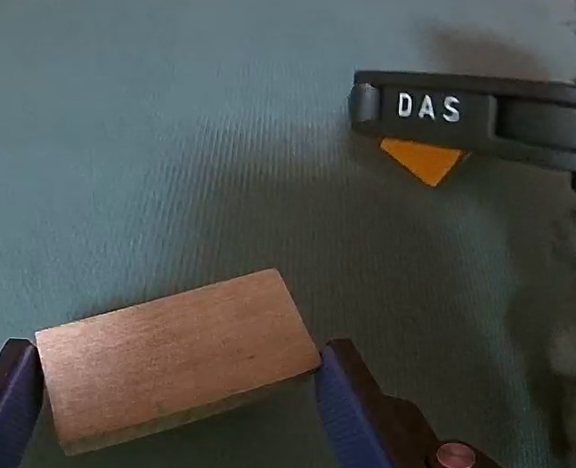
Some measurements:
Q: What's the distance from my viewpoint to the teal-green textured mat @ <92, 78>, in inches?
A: 8.7
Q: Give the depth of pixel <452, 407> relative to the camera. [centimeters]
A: 16.1
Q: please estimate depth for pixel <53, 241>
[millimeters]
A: 163
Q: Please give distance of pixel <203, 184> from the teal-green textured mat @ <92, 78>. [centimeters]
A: 7.7
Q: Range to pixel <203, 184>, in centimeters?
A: 19.5
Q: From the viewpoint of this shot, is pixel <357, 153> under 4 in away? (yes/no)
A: no
